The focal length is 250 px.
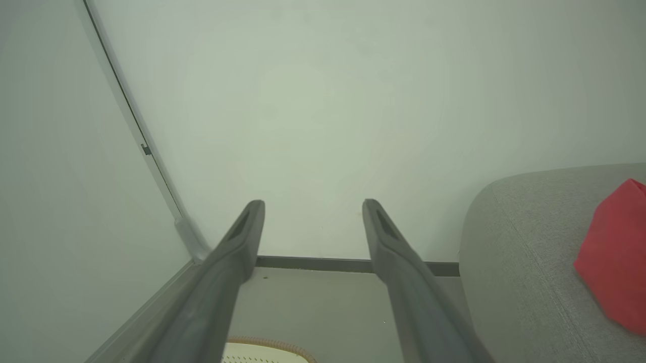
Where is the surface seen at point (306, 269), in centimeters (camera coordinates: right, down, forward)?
(-5.8, 24.4, 85.4)

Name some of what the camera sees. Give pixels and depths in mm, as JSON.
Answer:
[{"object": "seat", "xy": [515, 262], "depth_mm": 313}]

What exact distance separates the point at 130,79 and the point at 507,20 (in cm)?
91.5

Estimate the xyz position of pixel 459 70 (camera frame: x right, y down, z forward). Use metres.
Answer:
(0.260, -0.247, 0.461)

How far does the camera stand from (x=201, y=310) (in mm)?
63

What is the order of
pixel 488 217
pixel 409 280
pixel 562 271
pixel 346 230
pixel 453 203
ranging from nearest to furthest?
pixel 409 280 < pixel 562 271 < pixel 488 217 < pixel 453 203 < pixel 346 230

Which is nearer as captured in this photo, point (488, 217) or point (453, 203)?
point (488, 217)

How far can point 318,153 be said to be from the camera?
630mm

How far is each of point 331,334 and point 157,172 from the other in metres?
0.736

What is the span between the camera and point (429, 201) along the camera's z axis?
60.8 centimetres

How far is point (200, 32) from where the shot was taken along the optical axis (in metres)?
0.562

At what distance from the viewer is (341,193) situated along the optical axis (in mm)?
669

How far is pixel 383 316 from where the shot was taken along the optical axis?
25.05 inches

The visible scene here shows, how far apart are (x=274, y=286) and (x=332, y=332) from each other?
0.274m

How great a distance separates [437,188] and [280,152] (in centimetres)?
40.9

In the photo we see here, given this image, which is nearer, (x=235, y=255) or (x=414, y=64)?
(x=235, y=255)

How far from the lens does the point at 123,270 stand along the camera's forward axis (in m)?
0.694

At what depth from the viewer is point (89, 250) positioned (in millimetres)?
620
